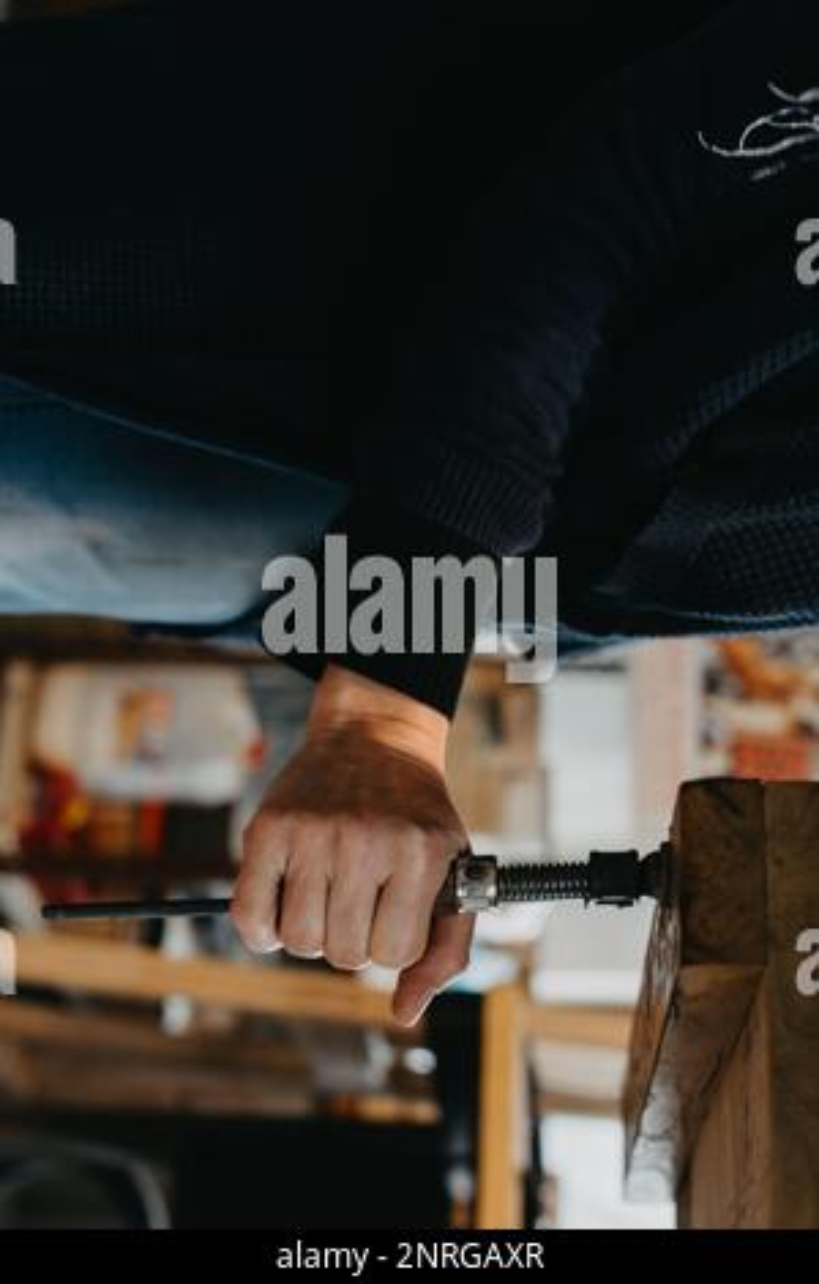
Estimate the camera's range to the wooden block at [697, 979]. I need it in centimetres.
Maybe 121.0 cm.

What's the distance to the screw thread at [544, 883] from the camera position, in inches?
Close to 52.1 in.

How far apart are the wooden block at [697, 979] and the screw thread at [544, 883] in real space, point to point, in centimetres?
About 14.0 cm, straight-line.

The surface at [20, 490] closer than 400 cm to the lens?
yes

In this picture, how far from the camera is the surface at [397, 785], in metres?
About 1.393 m from the camera.

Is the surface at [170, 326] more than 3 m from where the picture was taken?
no

